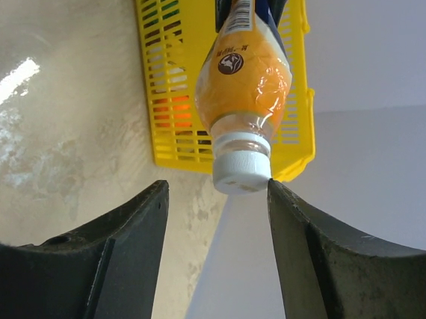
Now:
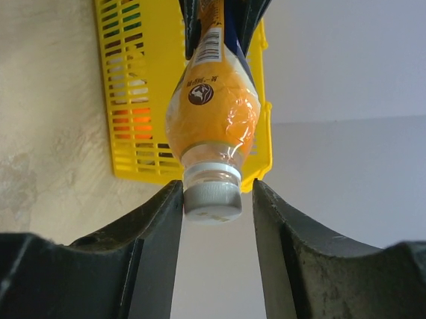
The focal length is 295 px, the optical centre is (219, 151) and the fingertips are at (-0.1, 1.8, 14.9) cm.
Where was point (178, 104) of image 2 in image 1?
[207, 74]
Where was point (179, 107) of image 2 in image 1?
[209, 77]
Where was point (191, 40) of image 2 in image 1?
[221, 11]
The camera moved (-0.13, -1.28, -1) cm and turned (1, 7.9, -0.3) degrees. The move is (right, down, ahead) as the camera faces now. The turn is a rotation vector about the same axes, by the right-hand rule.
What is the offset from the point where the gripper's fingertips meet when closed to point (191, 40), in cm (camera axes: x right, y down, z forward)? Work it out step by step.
In image 1: (221, 11)
Lens distortion: small
Without the rotation = (221, 11) rotated by (-1, -7.9, 0.3) degrees = (181, 16)
Shift in y = 16 - 40 = -24 px
Pixels from centre = 16 - 151 = -135 px
Depth = (focal length · move down - pixels from centre · move ahead) / shift = (295 · (-1.28) - (-135) · (-1)) / (-24) = (-377.6 - 135) / (-24) = -512.6 / (-24) = 21.4 cm
Right of the camera = (x - centre x) · depth / focal length = (191 - 219) · 21.4 / 295 = -2.0 cm
Down from the camera = (y - centre y) · depth / focal length = (40 - 151) · 21.4 / 295 = -8.1 cm
Offset = (right, down, depth) - fingertips = (-2.0, -8.1, 21.4) - (-0.1, 1.8, 14.9) = (-1.9, -9.9, 6.5) cm
Between the fingers? no
